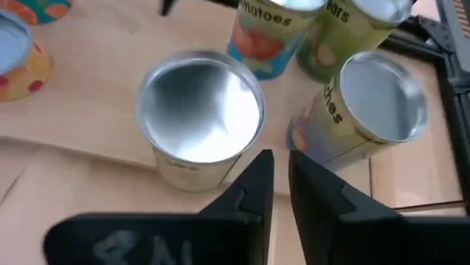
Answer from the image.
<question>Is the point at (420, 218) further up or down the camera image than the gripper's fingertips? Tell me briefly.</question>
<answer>In the camera image, the point at (420, 218) appears further down.</answer>
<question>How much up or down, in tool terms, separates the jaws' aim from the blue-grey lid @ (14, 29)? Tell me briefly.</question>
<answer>About 0.053 m up.</answer>
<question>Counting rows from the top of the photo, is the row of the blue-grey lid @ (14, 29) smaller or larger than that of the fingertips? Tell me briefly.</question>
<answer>The row number is smaller for the blue-grey lid @ (14, 29).</answer>
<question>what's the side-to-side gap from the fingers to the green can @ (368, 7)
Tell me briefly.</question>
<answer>About 0.080 m to the right.</answer>
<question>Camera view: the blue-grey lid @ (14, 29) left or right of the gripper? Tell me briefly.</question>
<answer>Left.</answer>
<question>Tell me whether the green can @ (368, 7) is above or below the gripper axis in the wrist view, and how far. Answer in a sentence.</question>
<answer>The green can @ (368, 7) is 0.069 m up.</answer>
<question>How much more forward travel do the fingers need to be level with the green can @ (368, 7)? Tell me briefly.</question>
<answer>About 0.131 m.</answer>
